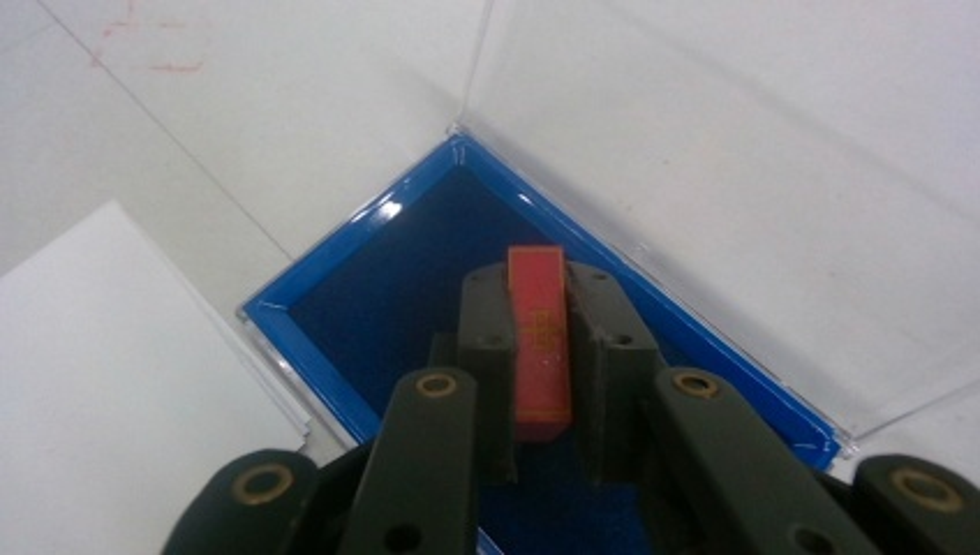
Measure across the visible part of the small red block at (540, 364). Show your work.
Real span: about 3.9 cm
Opposite edges: (535, 245), (544, 441)
Span in the image = sqrt((544 - 535)^2 + (441 - 245)^2) = 196 px
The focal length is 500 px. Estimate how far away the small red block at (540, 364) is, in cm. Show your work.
Depth = focal length * real span / span in the image = 500 * 3.9 / 196 = 9.9 cm
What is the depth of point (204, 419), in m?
0.14
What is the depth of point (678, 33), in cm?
19.3
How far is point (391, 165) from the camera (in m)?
0.17
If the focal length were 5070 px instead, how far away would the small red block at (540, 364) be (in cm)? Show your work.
Depth = focal length * real span / span in the image = 5070 * 3.9 / 196 = 100.9 cm
